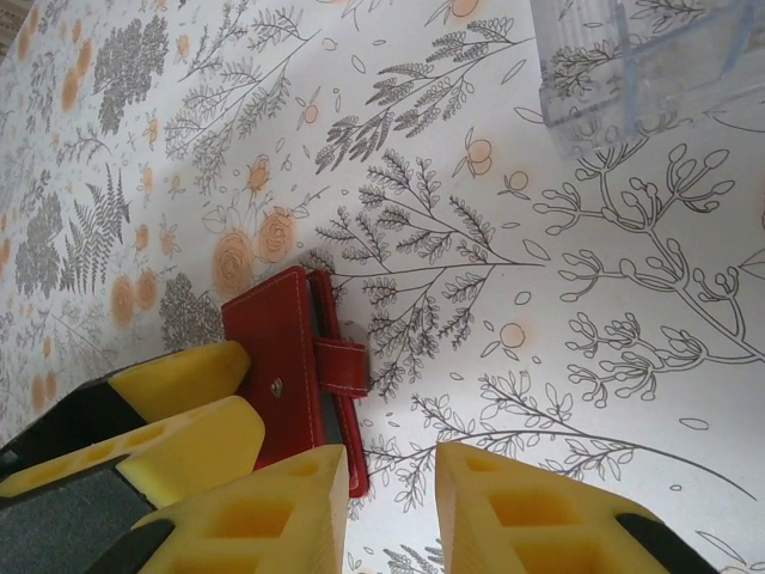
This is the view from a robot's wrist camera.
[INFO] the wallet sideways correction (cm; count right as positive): -4
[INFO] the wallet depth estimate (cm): 20
